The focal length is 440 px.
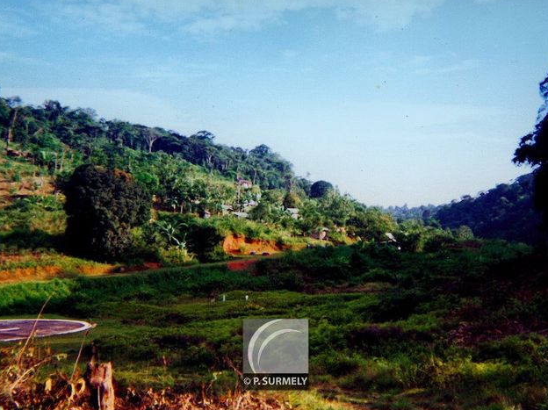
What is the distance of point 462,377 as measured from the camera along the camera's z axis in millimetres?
8384

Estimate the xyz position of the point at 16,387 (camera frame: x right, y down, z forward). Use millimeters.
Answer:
(-2563, 1817, 4342)

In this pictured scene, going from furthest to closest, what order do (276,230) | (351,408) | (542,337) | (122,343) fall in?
(276,230), (122,343), (542,337), (351,408)

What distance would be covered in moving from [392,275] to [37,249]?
24096mm

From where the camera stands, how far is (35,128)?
7300 cm

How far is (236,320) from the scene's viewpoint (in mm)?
16449

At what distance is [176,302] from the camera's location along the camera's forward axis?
24.2 meters

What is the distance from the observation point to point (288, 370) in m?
9.12

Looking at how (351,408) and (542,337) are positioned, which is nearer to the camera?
(351,408)

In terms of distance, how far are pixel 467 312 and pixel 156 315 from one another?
12838mm

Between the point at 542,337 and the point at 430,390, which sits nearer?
the point at 430,390

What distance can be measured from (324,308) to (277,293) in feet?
19.7

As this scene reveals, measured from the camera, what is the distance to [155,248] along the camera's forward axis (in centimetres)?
3416

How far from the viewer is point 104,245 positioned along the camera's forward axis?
30.7 meters

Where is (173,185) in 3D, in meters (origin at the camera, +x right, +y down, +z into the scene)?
(-11.86, -2.27, 51.49)

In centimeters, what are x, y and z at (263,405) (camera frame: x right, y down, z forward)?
(-13, 257, 558)

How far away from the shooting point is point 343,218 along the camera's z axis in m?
61.7

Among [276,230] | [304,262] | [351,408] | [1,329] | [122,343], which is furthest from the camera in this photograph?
[276,230]

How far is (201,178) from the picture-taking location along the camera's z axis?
6177 cm

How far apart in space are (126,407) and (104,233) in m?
27.7

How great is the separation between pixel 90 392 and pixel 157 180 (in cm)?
4994

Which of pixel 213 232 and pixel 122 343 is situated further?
pixel 213 232

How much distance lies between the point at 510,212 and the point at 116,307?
216ft
